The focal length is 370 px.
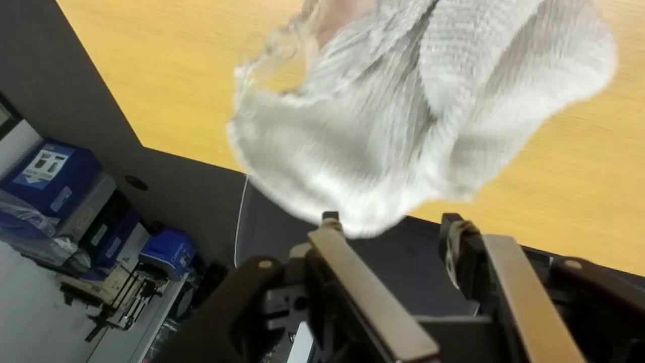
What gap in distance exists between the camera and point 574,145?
43.3cm

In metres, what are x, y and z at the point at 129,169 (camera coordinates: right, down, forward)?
(-1.599, -0.119, 3.047)

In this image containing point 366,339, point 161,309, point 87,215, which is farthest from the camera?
point 161,309

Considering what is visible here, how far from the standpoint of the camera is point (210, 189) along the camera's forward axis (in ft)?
9.450

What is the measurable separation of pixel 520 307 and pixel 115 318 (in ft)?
14.590

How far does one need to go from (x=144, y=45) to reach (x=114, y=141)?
8.545 ft

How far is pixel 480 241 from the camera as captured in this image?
136 millimetres

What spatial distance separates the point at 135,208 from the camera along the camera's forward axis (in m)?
3.715

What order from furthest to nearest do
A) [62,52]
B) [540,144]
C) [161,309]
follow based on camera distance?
[161,309]
[62,52]
[540,144]

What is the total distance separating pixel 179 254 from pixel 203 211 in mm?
760

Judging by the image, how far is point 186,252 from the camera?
12.618 feet

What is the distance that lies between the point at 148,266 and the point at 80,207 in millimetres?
1076

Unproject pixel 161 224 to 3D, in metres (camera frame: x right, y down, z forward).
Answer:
(-1.698, 0.424, 3.867)

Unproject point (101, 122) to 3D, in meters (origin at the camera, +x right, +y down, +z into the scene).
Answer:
(-1.566, -0.431, 2.600)

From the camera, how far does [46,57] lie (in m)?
2.198

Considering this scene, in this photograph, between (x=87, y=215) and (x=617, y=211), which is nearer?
(x=617, y=211)

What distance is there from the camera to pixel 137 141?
8.725 ft

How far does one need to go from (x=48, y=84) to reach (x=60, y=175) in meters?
0.771

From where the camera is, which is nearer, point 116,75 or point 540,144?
point 540,144

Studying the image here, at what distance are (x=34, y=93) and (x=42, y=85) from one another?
6.76 inches

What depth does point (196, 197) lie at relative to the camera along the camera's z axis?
3081mm

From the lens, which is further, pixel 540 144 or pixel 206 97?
pixel 206 97

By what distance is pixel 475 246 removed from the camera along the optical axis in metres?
0.132
